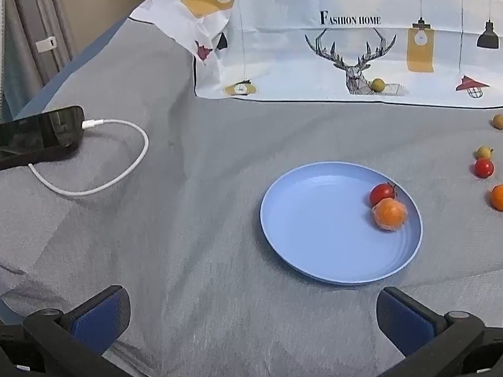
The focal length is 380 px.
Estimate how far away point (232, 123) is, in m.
0.623
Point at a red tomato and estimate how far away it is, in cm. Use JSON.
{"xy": [384, 190], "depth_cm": 46.3}
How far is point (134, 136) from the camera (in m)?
0.394
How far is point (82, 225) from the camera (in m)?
0.310
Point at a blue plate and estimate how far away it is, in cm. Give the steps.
Position in the image: (316, 212)
Edges: (262, 202), (420, 244)
Apparent span = sqrt((420 - 262)^2 + (244 - 202)^2) = 163 px
Real span ≈ 19.5 cm
Distance from the camera = focal length * real span / apparent span = 380 * 19.5 / 163 = 45.5 cm
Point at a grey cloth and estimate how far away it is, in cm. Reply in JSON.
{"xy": [222, 316], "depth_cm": 37.6}
